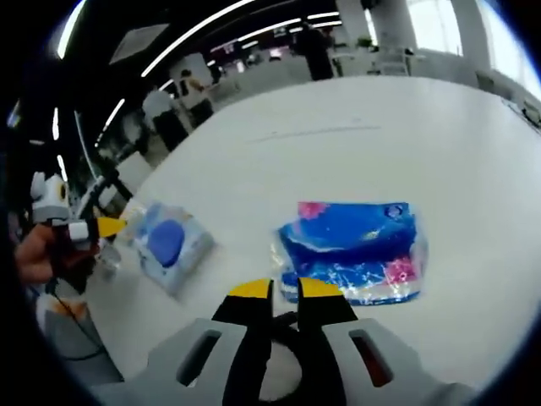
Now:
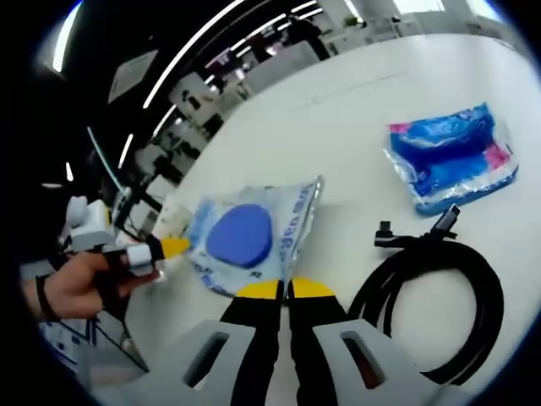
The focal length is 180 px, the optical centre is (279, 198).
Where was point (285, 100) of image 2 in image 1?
[256, 121]
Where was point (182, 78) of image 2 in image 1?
[185, 55]
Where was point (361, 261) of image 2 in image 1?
hidden
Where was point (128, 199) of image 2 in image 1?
[100, 184]
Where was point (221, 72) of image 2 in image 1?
[224, 59]
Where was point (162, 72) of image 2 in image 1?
[167, 46]
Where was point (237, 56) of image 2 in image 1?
[242, 47]
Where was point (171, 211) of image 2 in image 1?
[130, 216]
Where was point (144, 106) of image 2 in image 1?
[142, 75]
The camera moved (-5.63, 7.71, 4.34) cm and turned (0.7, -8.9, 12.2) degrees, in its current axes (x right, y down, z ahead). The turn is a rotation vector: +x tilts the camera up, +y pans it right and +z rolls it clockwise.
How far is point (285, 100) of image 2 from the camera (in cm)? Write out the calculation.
Same point in image 1: (256, 121)
Lens distortion: too large to triangulate
Depth ~ 48.2 cm
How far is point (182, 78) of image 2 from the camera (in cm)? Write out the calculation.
Same point in image 1: (185, 55)
Lens distortion: too large to triangulate
Depth ~ 307.7 cm
